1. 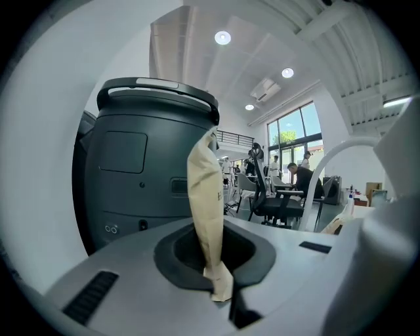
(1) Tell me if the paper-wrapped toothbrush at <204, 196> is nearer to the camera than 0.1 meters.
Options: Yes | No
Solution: Yes
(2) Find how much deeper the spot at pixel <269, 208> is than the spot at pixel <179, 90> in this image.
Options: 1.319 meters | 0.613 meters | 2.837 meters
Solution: 0.613 meters
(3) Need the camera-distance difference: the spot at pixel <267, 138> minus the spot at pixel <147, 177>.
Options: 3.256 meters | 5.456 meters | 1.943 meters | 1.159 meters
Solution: 5.456 meters
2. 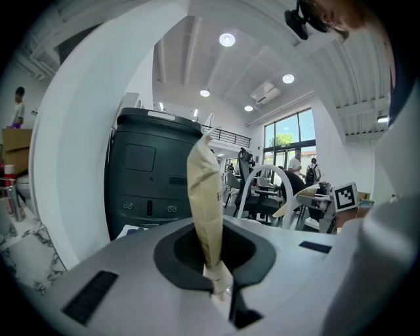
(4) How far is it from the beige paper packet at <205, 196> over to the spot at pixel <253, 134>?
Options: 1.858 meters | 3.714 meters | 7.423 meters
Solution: 7.423 meters
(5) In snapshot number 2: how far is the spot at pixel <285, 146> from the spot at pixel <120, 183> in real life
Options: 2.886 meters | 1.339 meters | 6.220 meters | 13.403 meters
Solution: 6.220 meters
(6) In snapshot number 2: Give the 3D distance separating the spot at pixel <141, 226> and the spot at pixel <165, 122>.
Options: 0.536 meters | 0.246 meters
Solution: 0.536 meters
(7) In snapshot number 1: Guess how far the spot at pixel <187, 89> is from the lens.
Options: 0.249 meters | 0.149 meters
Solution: 0.249 meters
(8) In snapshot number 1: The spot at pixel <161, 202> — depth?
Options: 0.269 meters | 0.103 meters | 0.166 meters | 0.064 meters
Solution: 0.269 meters
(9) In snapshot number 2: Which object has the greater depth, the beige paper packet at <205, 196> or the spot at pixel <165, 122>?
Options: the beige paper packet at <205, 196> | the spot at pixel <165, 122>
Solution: the spot at pixel <165, 122>
